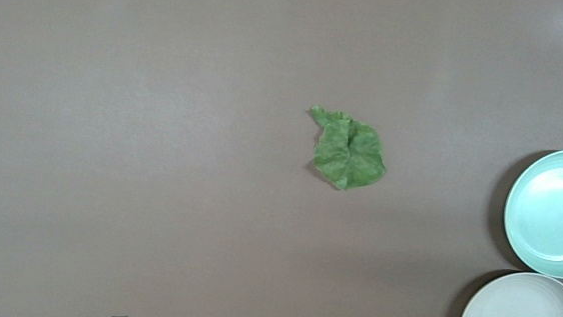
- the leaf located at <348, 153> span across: 99 mm
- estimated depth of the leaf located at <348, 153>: 591 mm
